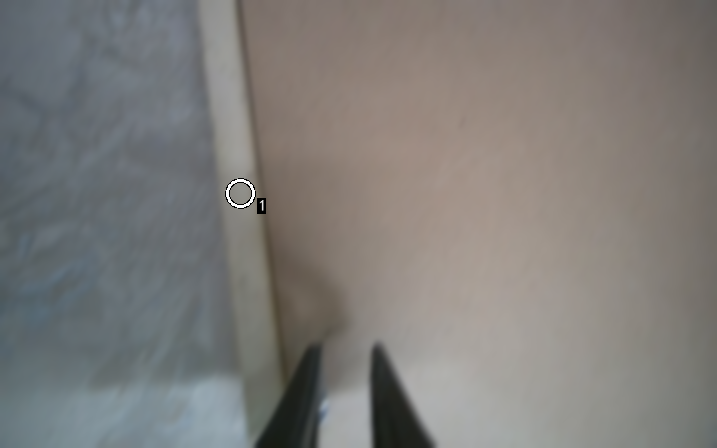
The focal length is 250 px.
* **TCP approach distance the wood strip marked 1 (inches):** 1.7
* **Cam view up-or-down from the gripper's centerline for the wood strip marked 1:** up
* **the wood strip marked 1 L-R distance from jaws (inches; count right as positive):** -1.8
